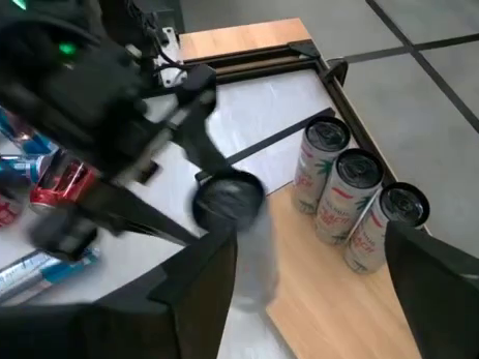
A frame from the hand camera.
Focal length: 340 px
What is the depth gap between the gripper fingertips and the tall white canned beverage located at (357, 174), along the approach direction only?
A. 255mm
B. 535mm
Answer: A
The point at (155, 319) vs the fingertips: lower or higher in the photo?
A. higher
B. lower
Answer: B
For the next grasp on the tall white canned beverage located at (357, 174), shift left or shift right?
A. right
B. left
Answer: A
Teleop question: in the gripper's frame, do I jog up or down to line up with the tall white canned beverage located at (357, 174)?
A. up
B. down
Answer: B
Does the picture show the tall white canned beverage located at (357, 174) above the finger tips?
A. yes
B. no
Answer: A
